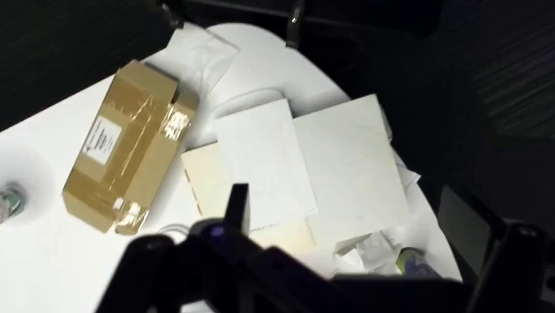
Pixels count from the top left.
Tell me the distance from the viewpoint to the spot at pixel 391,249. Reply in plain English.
Estimated at 675 millimetres.

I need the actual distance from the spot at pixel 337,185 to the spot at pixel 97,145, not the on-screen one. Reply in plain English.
It's about 429 millimetres.

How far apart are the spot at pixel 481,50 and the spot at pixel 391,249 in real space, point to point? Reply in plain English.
Looks like 1038 millimetres.

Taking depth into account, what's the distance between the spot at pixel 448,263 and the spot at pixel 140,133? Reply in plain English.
approx 628 millimetres

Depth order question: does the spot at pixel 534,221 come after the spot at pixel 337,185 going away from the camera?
Yes.

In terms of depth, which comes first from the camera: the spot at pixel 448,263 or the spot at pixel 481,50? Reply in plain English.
The spot at pixel 448,263, it seems.

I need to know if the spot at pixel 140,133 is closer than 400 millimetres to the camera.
No.

